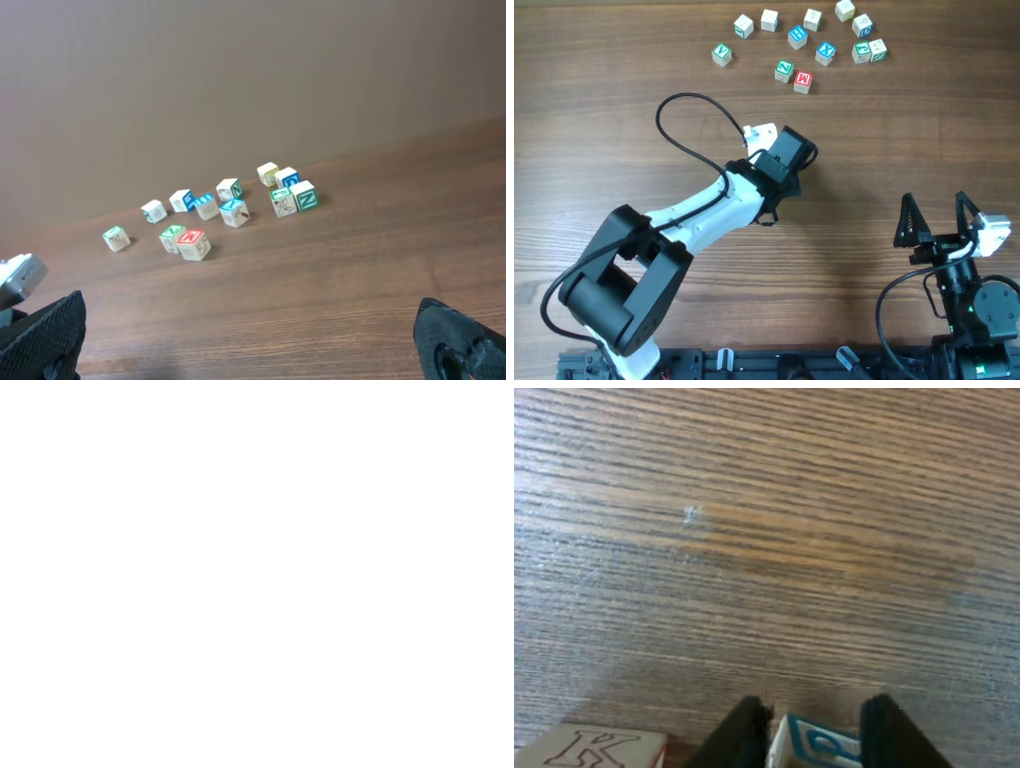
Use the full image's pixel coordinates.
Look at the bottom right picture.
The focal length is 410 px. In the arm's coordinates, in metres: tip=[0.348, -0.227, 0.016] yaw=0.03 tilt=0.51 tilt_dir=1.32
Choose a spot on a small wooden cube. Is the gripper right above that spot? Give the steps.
Small wooden cube: at (822, 752)
Spot straight below the gripper: (803, 690)
Error right in the picture ≈ 0.002 m
Error up in the picture ≈ -0.010 m
Picture right, in the arm's axes = (cos(yaw), sin(yaw)) = (cos(0.03), sin(0.03)) = (1.000, 0.030)
Picture up, in the arm's axes = (-sin(yaw), cos(yaw)) = (-0.030, 1.000)
Move = error right * picture right + error up * picture up = 0.002 * (1.000, 0.030) + (-0.010) * (-0.030, 1.000) = (0.002, -0.010) m
New position = tip + move = (0.348, -0.227) + (0.002, -0.010) = (0.350, -0.237) m
Length of the move = sqrt(0.002^2 + (-0.010)^2) = 0.010 m
Lined up (within 0.02 m)? 0.010 < 0.02, so yes
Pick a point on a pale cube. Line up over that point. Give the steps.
Pale cube: at (584, 756)
Spot straight below the gripper: (803, 690)
Error right in the picture ≈ -0.054 m
Error up in the picture ≈ -0.009 m
Picture right, in the arm's axes = (cos(yaw), sin(yaw)) = (cos(0.03), sin(0.03)) = (1.000, 0.030)
Picture up, in the arm's axes = (-sin(yaw), cos(yaw)) = (-0.030, 1.000)
Move = error right * picture right + error up * picture up = -0.054 * (1.000, 0.030) + (-0.009) * (-0.030, 1.000) = (-0.054, -0.011) m
New position = tip + move = (0.348, -0.227) + (-0.054, -0.011) = (0.294, -0.238) m
Length of the move = sqrt((-0.054)^2 + (-0.011)^2) = 0.055 m
Already lined up (within 0.02 m)? 0.055 >= 0.02, so no
